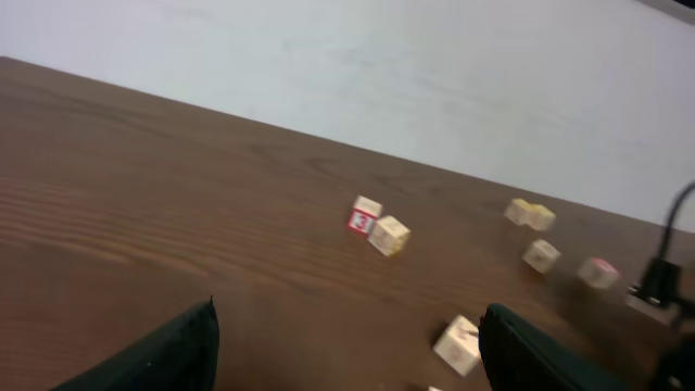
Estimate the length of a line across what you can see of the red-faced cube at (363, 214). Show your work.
Physical span ≈ 4.0 cm
Opposite edges: (356, 230), (371, 200)
Span in pixels = √((371 − 356)² + (230 − 200)²) = 34 px
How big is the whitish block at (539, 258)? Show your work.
Physical span ≈ 3.8 cm
Opposite edges: (533, 267), (549, 244)
Span in pixels = √((549 − 533)² + (267 − 244)²) = 28 px
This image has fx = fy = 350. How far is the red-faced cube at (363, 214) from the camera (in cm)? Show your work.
Distance = focal length × physical span / span in pixels = 350 × 4.0 / 34 = 41.2 cm
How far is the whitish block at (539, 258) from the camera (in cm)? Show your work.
Distance = focal length × physical span / span in pixels = 350 × 3.8 / 28 = 47.5 cm
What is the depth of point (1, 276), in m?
0.25
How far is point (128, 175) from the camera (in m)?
0.38
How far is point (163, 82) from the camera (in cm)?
54.1
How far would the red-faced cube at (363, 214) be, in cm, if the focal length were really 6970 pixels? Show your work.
Distance = focal length × physical span / span in pixels = 6970 × 4.0 / 34 = 820.0 cm
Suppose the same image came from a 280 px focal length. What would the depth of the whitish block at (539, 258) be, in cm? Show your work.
Distance = focal length × physical span / span in pixels = 280 × 3.8 / 28 = 38.0 cm
